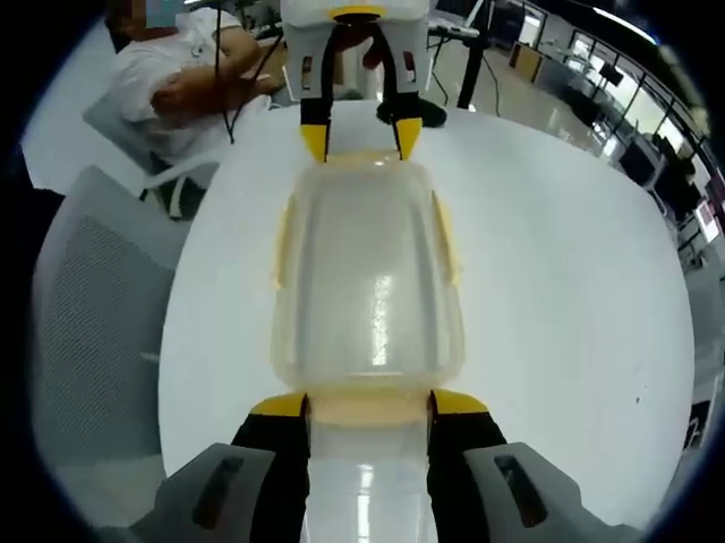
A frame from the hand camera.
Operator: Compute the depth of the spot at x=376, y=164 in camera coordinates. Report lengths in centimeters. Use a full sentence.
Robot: Along the camera's viewing axis, the spot at x=376, y=164 is 23.0 centimeters out.
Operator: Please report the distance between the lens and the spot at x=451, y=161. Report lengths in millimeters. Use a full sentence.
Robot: Relative to the camera, the spot at x=451, y=161 sits at a depth of 258 millimeters.
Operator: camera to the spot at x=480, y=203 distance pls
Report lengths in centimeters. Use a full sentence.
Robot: From where the picture was taken, the spot at x=480, y=203 is about 23.3 centimeters away.
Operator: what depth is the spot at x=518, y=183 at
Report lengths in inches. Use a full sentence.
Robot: The distance between the lens and the spot at x=518, y=183 is 9.8 inches.
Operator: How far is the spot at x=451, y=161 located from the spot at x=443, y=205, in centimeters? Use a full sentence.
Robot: distance from the spot at x=451, y=161 to the spot at x=443, y=205 is roughly 8.0 centimeters
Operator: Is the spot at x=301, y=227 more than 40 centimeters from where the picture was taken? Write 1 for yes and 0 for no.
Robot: 0
